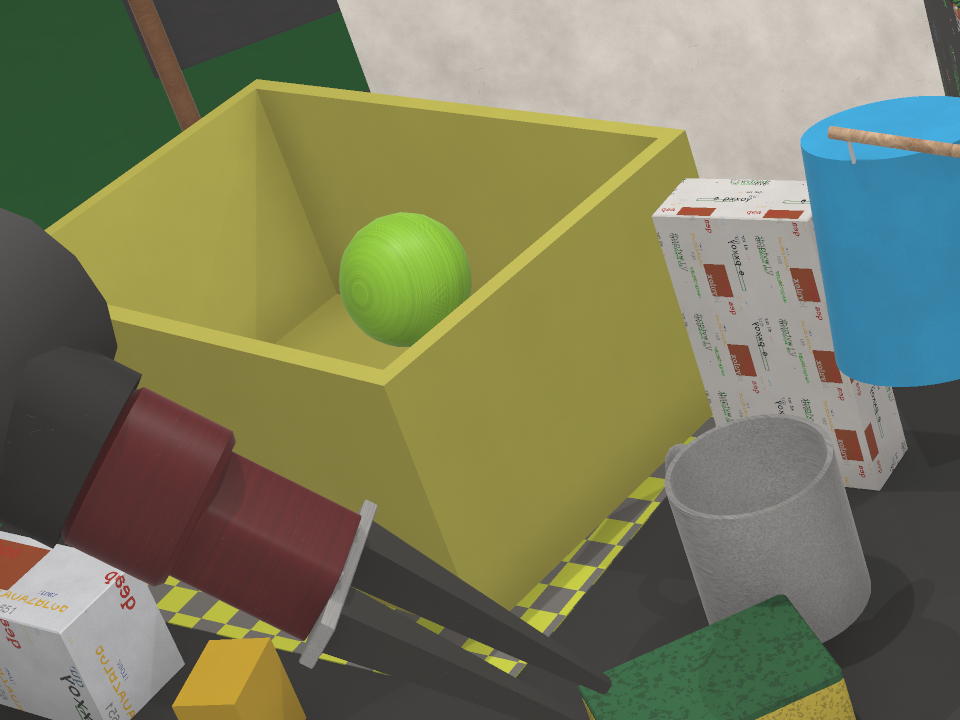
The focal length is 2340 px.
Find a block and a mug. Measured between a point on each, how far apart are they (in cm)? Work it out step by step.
Block: pixel (238, 684), depth ≈ 121.4 cm
Mug: pixel (778, 538), depth ≈ 115.5 cm
Difference in the image plane ≈ 28.4 cm
Depth difference = 121.4 - 115.5 = 5.9 cm
Distance = √(difference in the image plane² + depth difference²) = √(28.4² + 5.9²) = 29.0 cm
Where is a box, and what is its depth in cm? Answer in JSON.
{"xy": [770, 318], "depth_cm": 124.9}
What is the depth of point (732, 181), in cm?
125.4
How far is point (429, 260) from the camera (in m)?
1.38
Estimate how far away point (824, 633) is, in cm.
118.8
